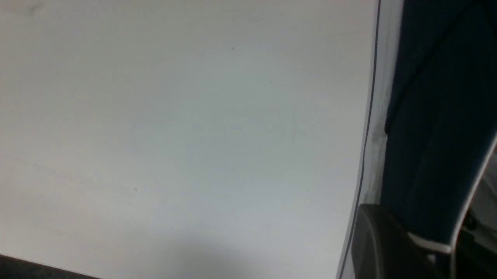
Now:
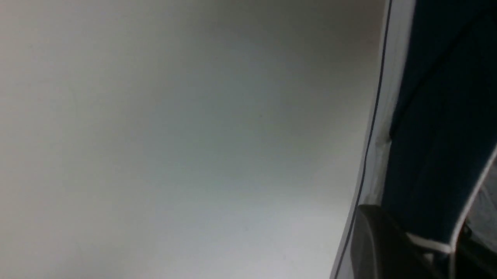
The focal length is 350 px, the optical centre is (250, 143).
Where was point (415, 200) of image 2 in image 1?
on the gripper
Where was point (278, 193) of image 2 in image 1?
hidden
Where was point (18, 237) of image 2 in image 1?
[229, 223]
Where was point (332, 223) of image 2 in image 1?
hidden
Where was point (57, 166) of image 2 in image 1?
[271, 179]
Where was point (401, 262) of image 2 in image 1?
on the gripper
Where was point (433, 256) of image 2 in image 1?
on the gripper
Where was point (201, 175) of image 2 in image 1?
hidden
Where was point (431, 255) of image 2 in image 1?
on the gripper
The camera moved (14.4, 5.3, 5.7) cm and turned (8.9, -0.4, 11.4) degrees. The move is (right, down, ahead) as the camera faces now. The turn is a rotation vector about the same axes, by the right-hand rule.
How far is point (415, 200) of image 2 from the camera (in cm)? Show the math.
Match in image 1: it moves with the camera, so can't triangulate
Estimated depth: about 10.5 cm
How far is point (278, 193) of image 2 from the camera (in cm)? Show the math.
Match in image 1: hidden, so can't triangulate
Estimated depth: about 21.8 cm
